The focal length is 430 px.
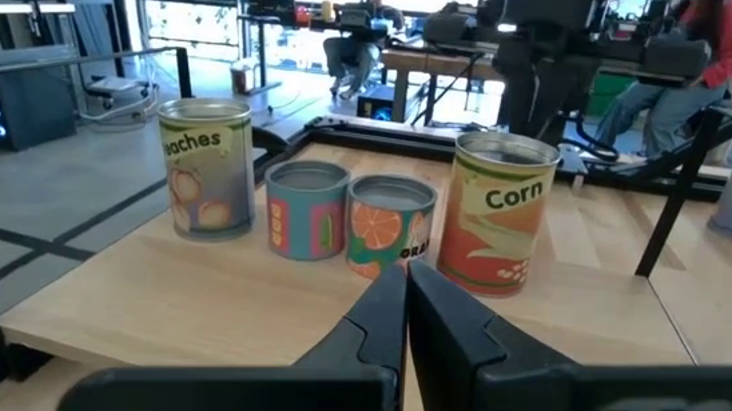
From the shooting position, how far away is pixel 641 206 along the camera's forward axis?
1.884ft

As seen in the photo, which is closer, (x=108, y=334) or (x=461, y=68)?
(x=108, y=334)

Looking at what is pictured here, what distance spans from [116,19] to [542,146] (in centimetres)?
432.0

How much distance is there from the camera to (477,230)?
27.1cm

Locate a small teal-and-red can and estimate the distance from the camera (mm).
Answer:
[309, 211], 306 mm

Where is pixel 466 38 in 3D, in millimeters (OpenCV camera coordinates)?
(75, -125, 321)

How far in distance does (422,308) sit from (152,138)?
3315 mm

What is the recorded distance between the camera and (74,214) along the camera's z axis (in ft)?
6.541

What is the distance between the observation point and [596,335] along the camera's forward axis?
0.276 m

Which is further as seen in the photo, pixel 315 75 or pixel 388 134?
pixel 315 75

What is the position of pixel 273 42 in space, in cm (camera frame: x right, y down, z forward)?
(-92.6, -163.2, 429.9)

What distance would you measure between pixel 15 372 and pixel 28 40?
3666 mm

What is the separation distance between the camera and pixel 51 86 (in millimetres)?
2783

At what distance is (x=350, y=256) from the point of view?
1.045 feet

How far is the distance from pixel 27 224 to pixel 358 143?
74.98 inches

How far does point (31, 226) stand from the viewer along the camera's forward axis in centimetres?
186.9

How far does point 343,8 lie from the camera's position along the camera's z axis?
141.67 inches

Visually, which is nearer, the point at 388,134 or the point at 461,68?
the point at 388,134
